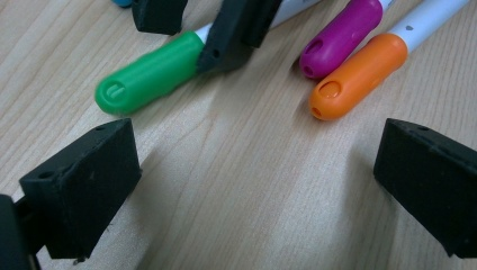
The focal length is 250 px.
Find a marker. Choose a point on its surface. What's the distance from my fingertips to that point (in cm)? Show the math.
Where the fingertips would meet: at (260, 139), depth ≈ 11.2 cm
Marker: at (343, 88), depth ≈ 9.1 cm
Forward = object depth - fingertip depth = 9.1 - 11.2 = -2.1 cm
Right of the fingertips ≈ 2.9 cm
Down from the fingertips ≈ -2.0 cm
Distance = √(forward² + right² + down²) = √((-2.1)² + 2.9² + (-2.0)²) = 4.1 cm
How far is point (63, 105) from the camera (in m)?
0.106
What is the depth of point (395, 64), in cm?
9.9
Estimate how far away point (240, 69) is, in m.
0.114
